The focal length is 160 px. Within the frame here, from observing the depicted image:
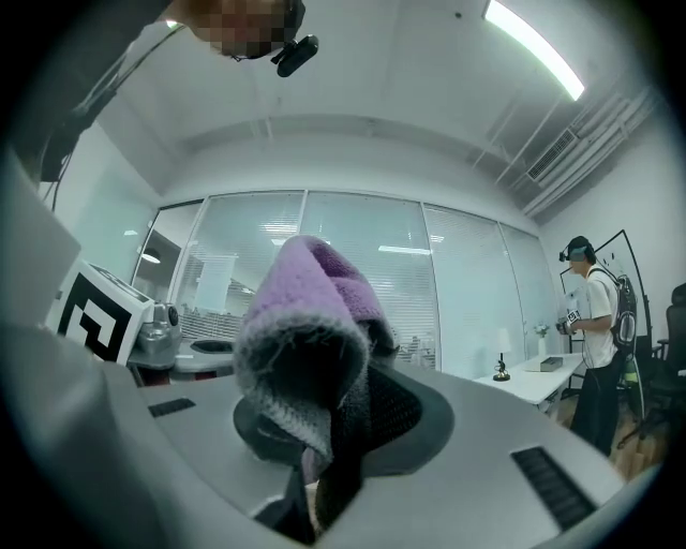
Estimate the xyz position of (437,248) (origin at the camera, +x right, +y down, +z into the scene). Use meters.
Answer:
(0.811, -0.238, 1.296)

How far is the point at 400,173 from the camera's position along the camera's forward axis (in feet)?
4.994

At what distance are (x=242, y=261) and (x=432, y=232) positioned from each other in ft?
5.383

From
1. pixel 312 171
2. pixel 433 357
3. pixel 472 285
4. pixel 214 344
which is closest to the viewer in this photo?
pixel 214 344

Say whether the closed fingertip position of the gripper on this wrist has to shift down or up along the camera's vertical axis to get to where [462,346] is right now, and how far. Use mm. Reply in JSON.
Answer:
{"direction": "down", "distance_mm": 509}

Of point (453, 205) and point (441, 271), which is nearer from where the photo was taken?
point (441, 271)

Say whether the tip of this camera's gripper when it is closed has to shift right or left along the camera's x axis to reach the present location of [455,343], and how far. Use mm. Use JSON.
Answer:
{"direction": "right", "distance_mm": 852}

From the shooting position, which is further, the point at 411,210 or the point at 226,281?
the point at 411,210

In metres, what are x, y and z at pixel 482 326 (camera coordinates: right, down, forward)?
(1.175, 0.437, 1.104)

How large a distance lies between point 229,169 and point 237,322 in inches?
66.18

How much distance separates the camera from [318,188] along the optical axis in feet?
4.524

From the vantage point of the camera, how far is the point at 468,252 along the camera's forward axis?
1.312 metres

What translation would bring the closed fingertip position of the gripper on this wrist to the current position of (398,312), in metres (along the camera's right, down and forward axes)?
(0.387, 0.214, 1.009)

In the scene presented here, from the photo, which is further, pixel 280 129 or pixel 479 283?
pixel 280 129

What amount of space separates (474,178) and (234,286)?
3.023 m

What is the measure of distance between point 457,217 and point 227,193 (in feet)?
7.729

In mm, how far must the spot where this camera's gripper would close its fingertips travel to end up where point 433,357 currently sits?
1254

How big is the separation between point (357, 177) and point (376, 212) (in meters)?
0.456

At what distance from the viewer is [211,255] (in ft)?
3.808

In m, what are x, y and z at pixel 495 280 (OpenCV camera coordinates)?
(1.469, 0.049, 1.246)

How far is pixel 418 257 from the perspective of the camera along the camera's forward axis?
49.27 inches

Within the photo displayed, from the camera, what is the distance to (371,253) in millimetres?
1237

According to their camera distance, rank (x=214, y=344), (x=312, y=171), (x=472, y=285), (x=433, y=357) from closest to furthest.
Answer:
(x=214, y=344), (x=433, y=357), (x=472, y=285), (x=312, y=171)

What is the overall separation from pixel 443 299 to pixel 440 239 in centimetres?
54.8

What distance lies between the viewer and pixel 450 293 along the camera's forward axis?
3.863 feet

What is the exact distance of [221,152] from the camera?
152.1 centimetres

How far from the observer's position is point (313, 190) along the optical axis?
1367mm
